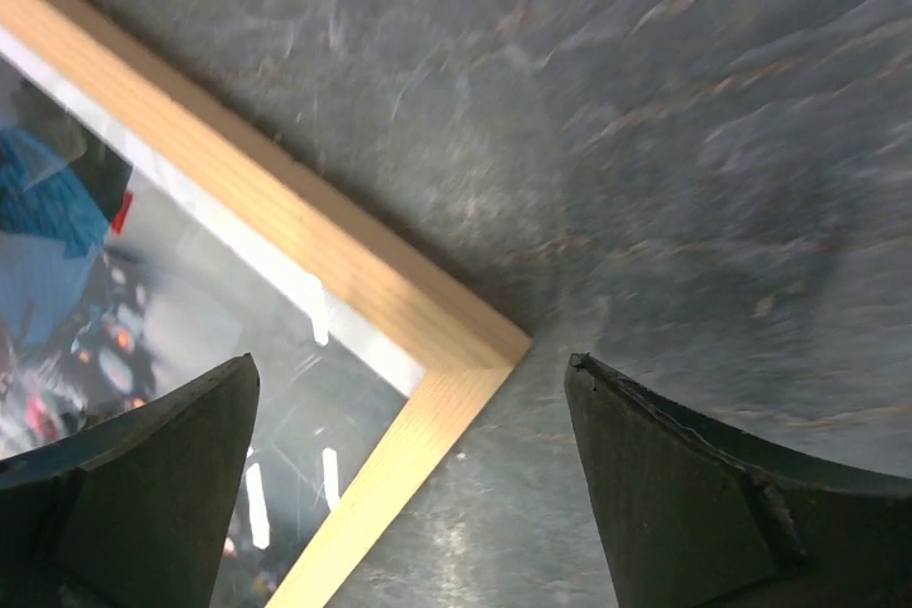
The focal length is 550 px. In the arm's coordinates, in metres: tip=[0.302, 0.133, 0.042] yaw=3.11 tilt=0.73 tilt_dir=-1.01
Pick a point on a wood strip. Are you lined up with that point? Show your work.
Wood strip: at (451, 398)
Where the gripper would land if it went straight down: (445, 339)
Gap right in the picture ≈ 0.001 m
Gap up in the picture ≈ -0.022 m
Picture right, in the arm's axes = (cos(yaw), sin(yaw)) = (cos(3.11), sin(3.11)) = (-1.000, 0.032)
Picture up, in the arm's axes = (-sin(yaw), cos(yaw)) = (-0.032, -1.000)
Move = gap right × picture right + gap up × picture up = 0.001 × (-1.000, 0.032) + (-0.022) × (-0.032, -1.000) = (0.000, 0.022) m
Target = tip + move = (0.302, 0.133) + (0.000, 0.022) = (0.302, 0.155) m
Distance to move = √(0.000² + 0.022²) = 0.022 m
Lined up (within 0.02 m)? 0.022 ≥ 0.02, so no
